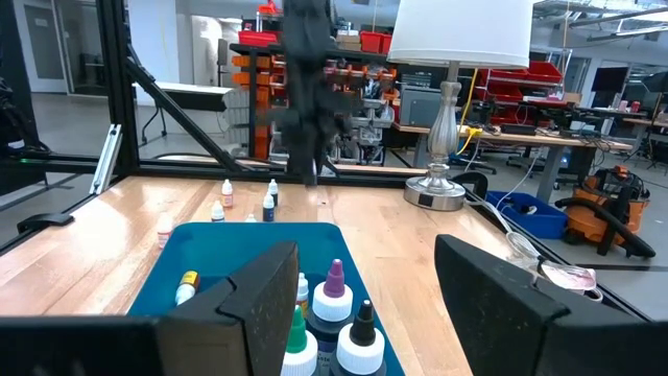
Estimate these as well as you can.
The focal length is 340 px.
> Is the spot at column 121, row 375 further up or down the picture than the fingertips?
down
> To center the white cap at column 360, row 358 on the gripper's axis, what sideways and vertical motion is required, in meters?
0.004 m right, then 0.100 m down
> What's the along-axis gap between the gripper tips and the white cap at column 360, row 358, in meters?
0.048 m
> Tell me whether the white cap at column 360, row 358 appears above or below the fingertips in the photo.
below
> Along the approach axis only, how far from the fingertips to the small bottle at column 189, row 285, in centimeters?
20.1 cm
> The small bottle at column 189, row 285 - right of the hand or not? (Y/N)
N
